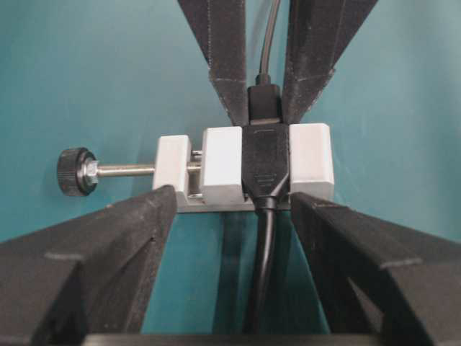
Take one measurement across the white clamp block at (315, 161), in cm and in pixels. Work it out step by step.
Actual size ≈ 1.5 cm
Endpoints: (290, 162), (332, 161)
Size in pixels = sqrt((332 - 290)^2 + (162 - 161)^2) = 42 px
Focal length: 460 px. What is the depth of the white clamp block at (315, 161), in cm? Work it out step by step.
Distance from the camera = focal length * actual size / size in pixels = 460 * 1.5 / 42 = 16.4 cm
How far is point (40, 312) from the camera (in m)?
0.08
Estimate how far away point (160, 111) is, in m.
0.21
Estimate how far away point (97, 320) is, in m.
0.10
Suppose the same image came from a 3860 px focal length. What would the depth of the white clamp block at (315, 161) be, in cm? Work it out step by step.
Distance from the camera = focal length * actual size / size in pixels = 3860 * 1.5 / 42 = 137.9 cm
